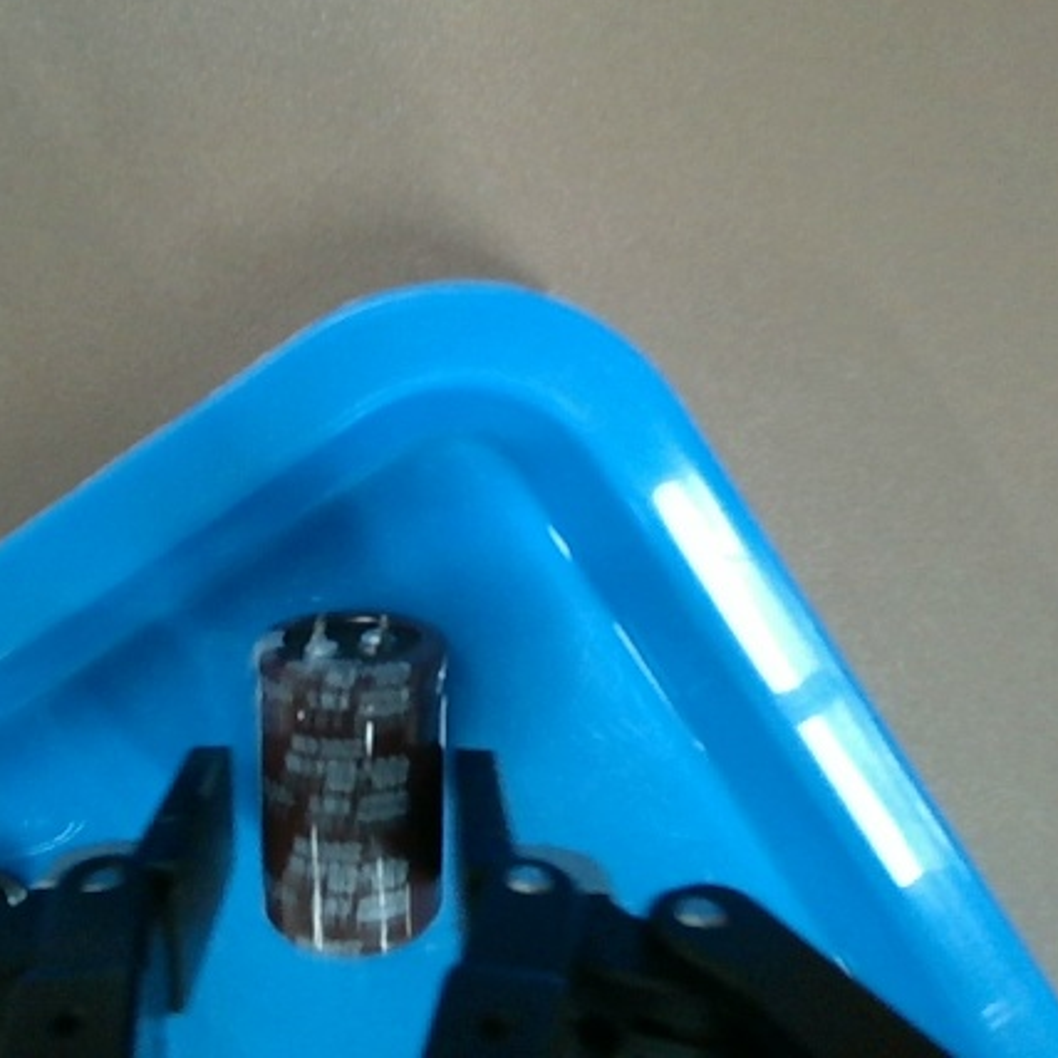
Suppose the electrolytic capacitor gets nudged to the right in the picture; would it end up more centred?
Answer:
yes
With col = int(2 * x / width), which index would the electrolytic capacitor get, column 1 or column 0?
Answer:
column 0
